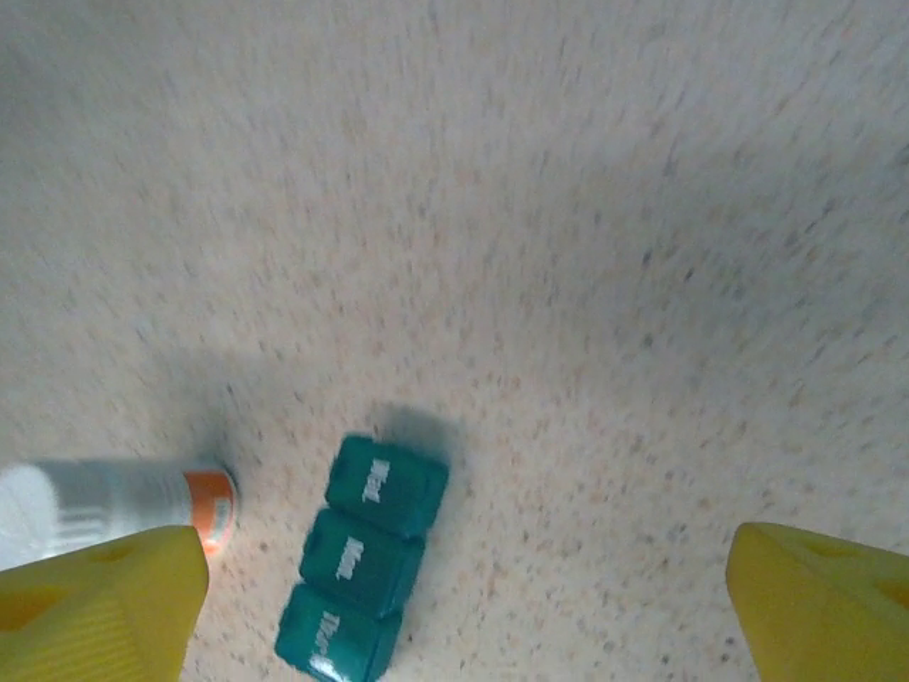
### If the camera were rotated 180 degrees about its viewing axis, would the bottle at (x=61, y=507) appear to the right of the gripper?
yes

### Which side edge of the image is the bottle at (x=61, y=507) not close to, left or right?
right

